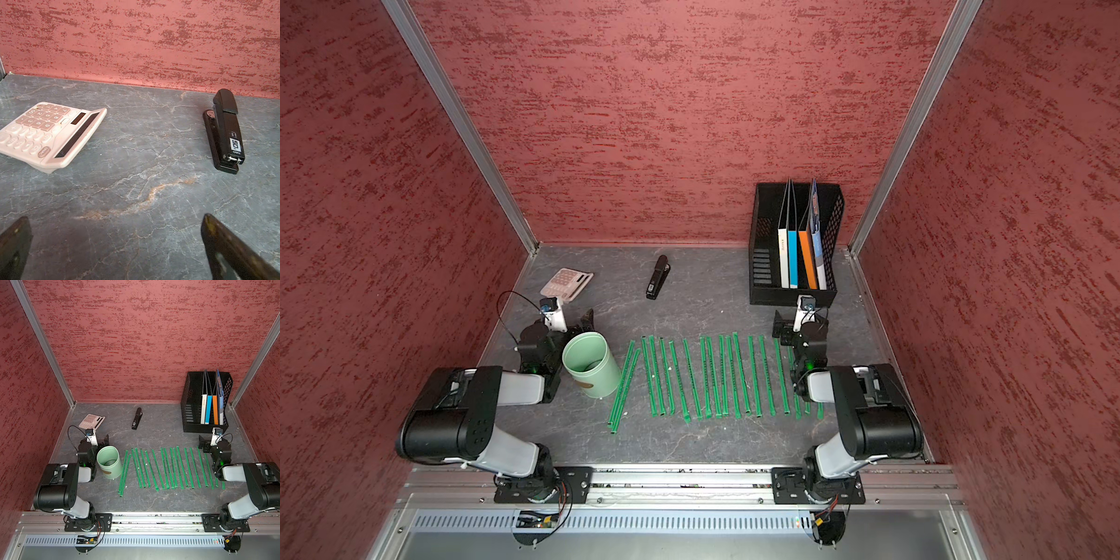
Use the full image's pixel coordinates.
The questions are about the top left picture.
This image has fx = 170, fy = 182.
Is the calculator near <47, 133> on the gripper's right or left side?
Left.
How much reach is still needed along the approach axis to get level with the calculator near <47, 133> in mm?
155 mm.
